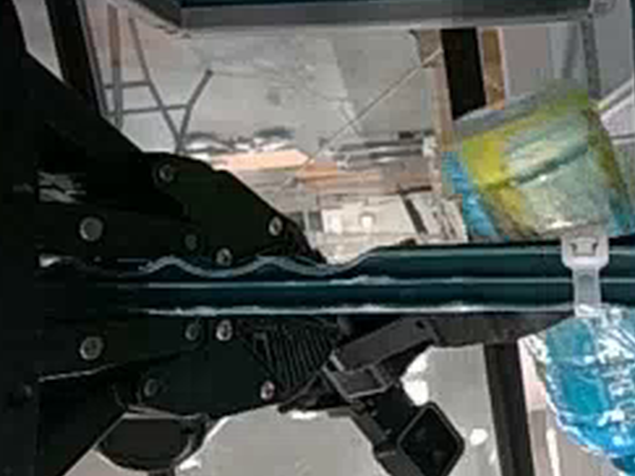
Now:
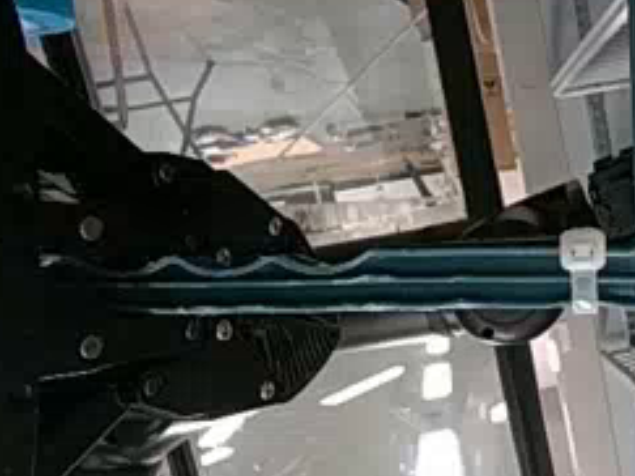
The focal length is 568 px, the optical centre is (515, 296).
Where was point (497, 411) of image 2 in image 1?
[477, 434]
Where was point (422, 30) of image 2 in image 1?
[429, 59]
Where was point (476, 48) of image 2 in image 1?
[487, 82]
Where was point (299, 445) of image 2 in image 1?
[276, 463]
